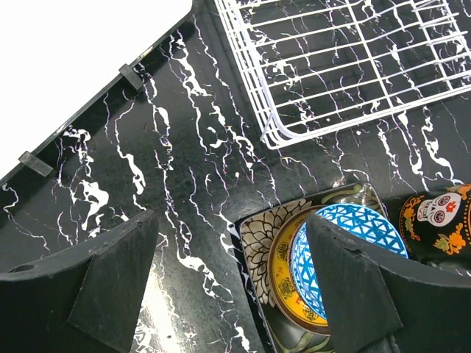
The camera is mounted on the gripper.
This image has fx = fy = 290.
**Does the white board @ (x=64, y=48) appear somewhere other than right of the photo's centre?**
yes

**If you kept only the pixel columns with index above width / 2, would the part of the white board @ (x=64, y=48) still be visible?**
no

